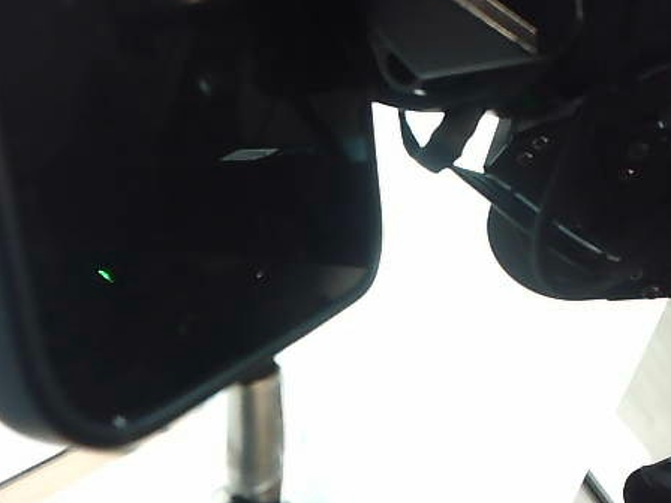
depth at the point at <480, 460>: 17.3 inches
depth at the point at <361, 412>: 15.1 inches
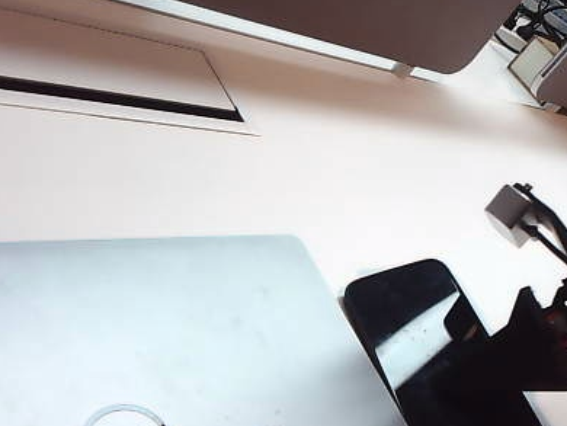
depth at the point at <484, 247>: 24.3 inches
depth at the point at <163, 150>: 18.7 inches
